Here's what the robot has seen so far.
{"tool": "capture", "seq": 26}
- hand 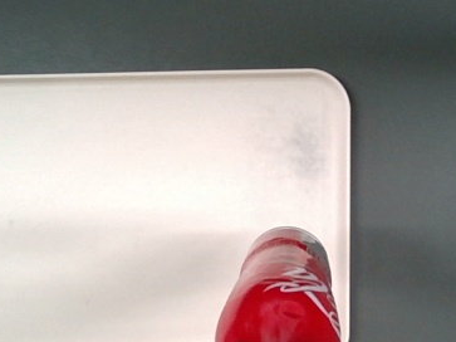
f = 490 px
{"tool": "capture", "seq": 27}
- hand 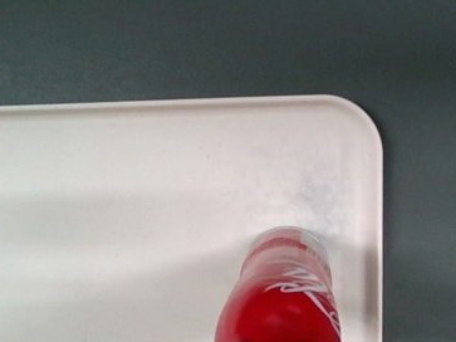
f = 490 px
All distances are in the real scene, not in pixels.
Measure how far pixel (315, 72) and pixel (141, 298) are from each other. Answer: 17.8 cm
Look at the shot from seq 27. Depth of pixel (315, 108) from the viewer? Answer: 28.6 cm
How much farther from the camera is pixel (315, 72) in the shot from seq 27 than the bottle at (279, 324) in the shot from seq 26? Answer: 12.0 cm
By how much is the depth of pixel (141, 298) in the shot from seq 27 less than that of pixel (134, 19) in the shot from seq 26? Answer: 12.1 cm
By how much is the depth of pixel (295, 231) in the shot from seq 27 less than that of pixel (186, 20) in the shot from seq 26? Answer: 14.5 cm
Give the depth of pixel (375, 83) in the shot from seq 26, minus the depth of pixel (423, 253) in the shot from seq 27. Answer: 12.3 cm
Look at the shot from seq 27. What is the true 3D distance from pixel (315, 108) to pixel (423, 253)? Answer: 11.0 cm
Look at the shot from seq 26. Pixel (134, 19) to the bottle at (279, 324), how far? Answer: 33.8 cm
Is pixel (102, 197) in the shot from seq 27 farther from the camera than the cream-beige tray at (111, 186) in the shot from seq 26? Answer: no
